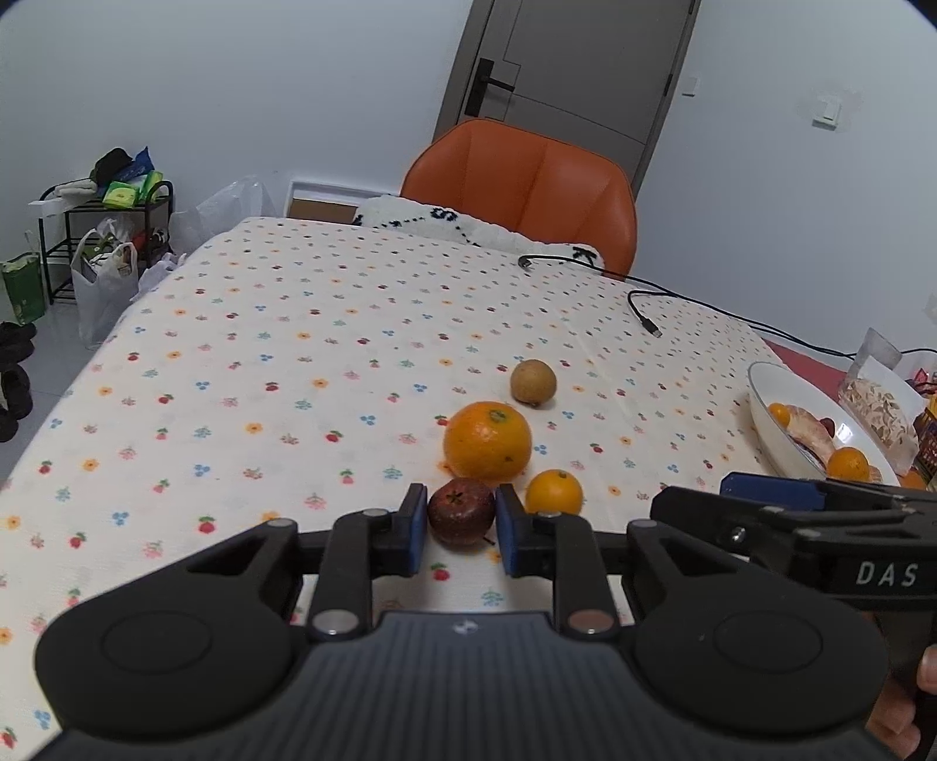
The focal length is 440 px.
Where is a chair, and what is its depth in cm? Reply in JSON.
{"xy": [521, 181], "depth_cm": 83.4}
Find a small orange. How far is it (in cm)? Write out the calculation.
Location: (554, 490)
Endpoints: (525, 491), (583, 492)
Size in the image = sqrt((583 - 525)^2 + (492 - 491)^2) = 58 px
Actual size ≈ 2.5 cm
Depth = focal length * actual size / size in the image = 440 * 2.5 / 58 = 19.0 cm
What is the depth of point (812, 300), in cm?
85.0
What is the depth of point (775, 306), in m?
0.978
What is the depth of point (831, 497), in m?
0.159
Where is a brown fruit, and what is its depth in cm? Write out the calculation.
Location: (532, 382)
Endpoints: (509, 383), (557, 383)
Size in the image = 557 - 509 = 48 px
Actual size ≈ 2.8 cm
Depth = focal length * actual size / size in the image = 440 * 2.8 / 48 = 25.7 cm
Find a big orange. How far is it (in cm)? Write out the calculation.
Location: (486, 441)
Endpoints: (445, 431), (531, 454)
Size in the image = sqrt((531 - 445)^2 + (454 - 431)^2) = 89 px
Actual size ≈ 3.9 cm
Depth = focal length * actual size / size in the image = 440 * 3.9 / 89 = 19.3 cm
